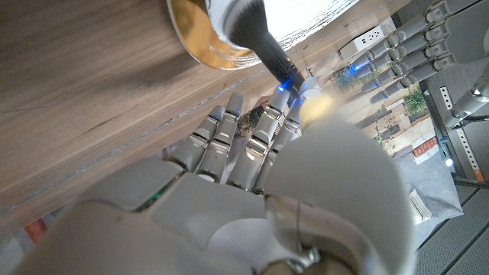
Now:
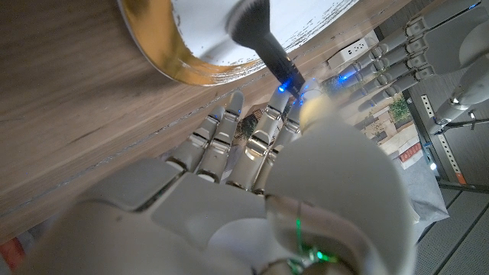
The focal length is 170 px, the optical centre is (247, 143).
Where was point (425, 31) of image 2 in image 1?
[447, 17]
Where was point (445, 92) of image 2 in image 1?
[466, 82]
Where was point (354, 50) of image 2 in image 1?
[368, 38]
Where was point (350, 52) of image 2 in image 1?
[364, 41]
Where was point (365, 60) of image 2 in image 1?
[380, 49]
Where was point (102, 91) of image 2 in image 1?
[117, 81]
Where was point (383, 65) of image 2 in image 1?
[400, 54]
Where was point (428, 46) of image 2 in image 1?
[449, 33]
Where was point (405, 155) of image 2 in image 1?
[419, 150]
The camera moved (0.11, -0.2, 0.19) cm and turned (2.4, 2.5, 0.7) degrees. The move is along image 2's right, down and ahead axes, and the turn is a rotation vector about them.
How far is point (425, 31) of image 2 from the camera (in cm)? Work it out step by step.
In image 1: (447, 17)
Lens distortion: small, but non-square pixels can throw off triangulation
Depth by eye ~ 22.2 cm
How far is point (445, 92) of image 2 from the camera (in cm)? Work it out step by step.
In image 1: (466, 82)
Lens distortion: small
Corrected for the turn = (466, 82) rotated by (-2.4, -2.5, -0.7) degrees = (444, 90)
Shift in y = 90 - 92 = -2 px, too small to triangulate
Depth by eye ~ 138.6 cm
